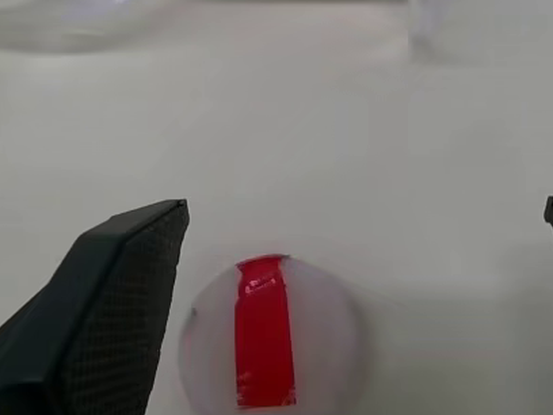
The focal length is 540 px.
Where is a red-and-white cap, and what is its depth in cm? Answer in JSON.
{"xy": [271, 346], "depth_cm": 10.3}
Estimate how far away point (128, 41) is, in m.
0.169
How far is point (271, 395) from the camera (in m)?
0.097
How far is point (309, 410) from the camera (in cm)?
10.1
